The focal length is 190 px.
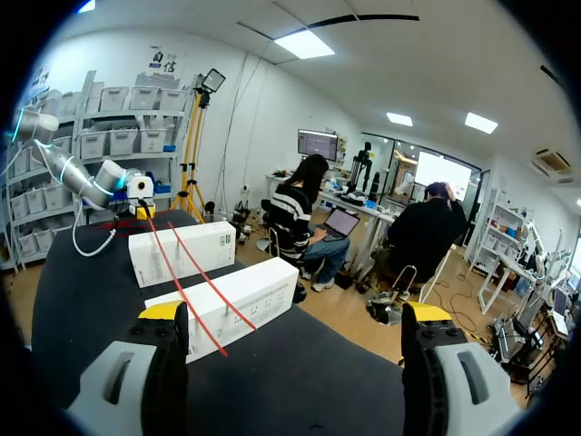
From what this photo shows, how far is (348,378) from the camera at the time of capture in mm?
243

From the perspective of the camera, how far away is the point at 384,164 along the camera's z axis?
5.05 m

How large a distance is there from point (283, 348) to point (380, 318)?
4.684ft

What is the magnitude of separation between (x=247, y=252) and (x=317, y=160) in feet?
4.33

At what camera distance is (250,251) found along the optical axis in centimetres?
210.7

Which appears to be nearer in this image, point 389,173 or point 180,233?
point 180,233

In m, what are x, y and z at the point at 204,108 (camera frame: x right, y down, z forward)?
(-0.993, -1.249, 1.657)

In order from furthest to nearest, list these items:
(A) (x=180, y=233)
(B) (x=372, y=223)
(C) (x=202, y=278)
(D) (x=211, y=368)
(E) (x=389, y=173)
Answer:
(E) (x=389, y=173) → (B) (x=372, y=223) → (C) (x=202, y=278) → (A) (x=180, y=233) → (D) (x=211, y=368)

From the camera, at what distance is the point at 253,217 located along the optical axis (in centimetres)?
302.9

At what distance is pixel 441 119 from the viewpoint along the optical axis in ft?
8.06

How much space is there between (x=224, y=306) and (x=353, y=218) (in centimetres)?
141.2

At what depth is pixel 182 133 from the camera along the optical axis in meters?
1.77

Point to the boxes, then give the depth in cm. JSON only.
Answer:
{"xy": [231, 301], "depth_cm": 25.3}

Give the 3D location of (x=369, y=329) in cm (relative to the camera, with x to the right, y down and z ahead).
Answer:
(59.0, 84.4, 126.5)

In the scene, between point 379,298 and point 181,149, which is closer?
point 379,298

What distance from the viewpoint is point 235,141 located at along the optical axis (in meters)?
2.54

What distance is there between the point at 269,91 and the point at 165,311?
10.929ft

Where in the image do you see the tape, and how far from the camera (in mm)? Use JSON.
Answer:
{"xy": [192, 311], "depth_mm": 211}

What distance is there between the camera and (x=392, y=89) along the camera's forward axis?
2.29m
